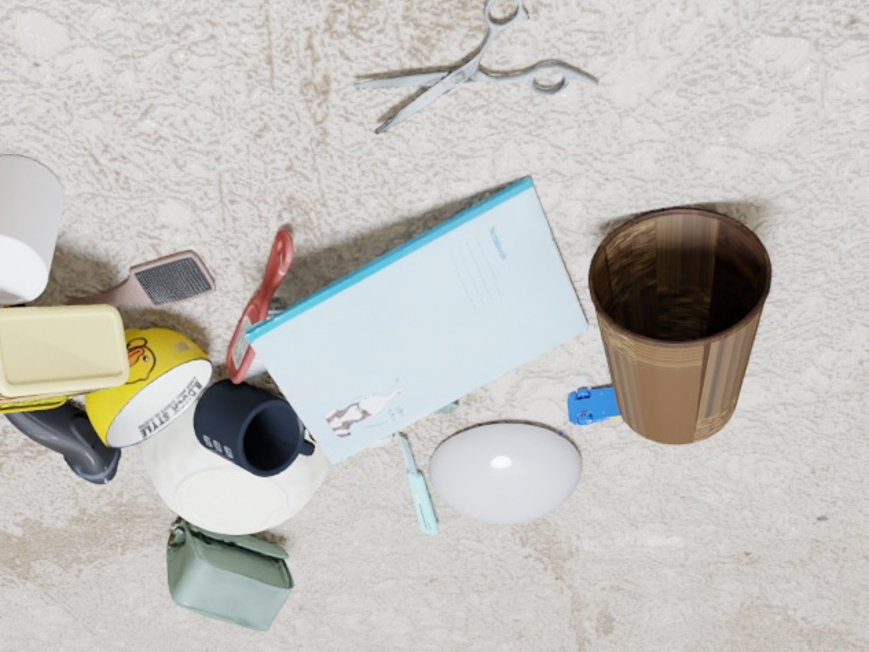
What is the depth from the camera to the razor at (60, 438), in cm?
120.6
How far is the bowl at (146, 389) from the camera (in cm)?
110.8
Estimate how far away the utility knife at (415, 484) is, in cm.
127.6
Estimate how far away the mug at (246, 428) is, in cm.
113.5
